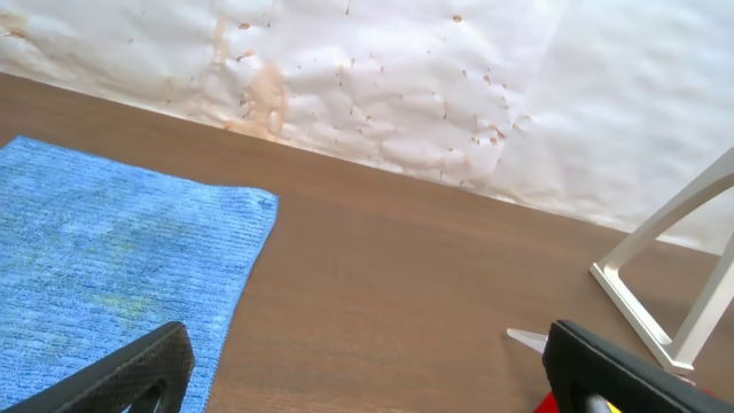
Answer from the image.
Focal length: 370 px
> Which one is more distant from the lens: the point at [288, 274] or the point at [182, 330]?
point at [288, 274]
> Of the point at [251, 339] and the point at [39, 60], which is a longer way from the camera?
point at [39, 60]
> Checking: how far is the point at [342, 163] from my camera right now? In mm, please.
614
> how far away is the point at [142, 332] from the camera in this shot
In mm, please.
266
> Estimate depth: the point at [112, 37]. In mm, please.
550
